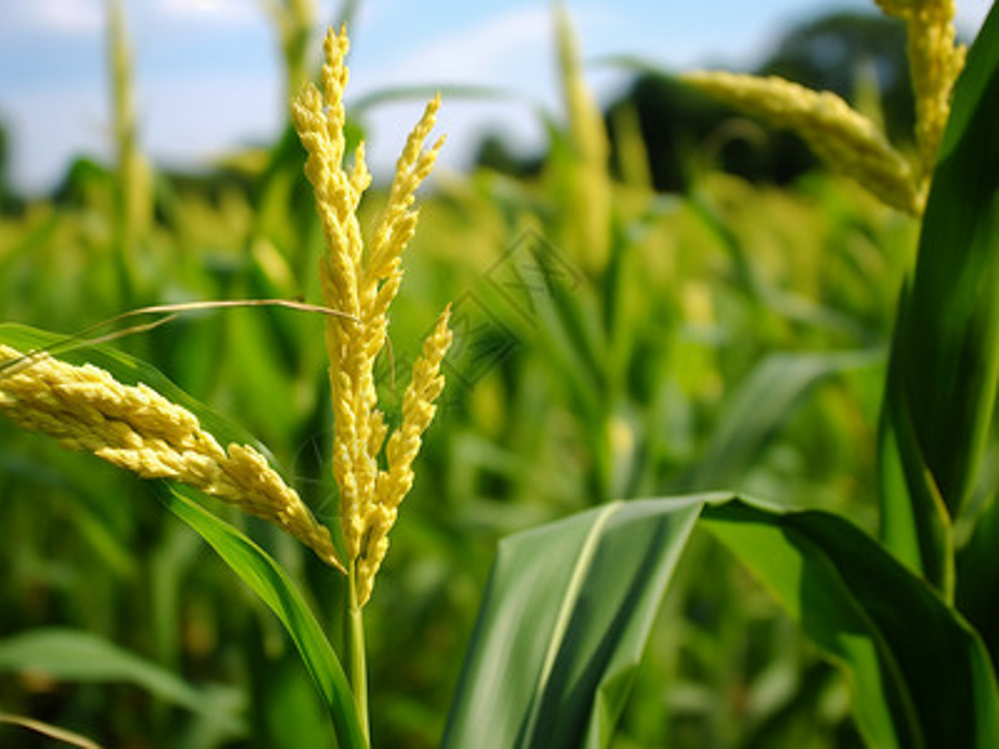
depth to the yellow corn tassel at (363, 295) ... 0.58 metres
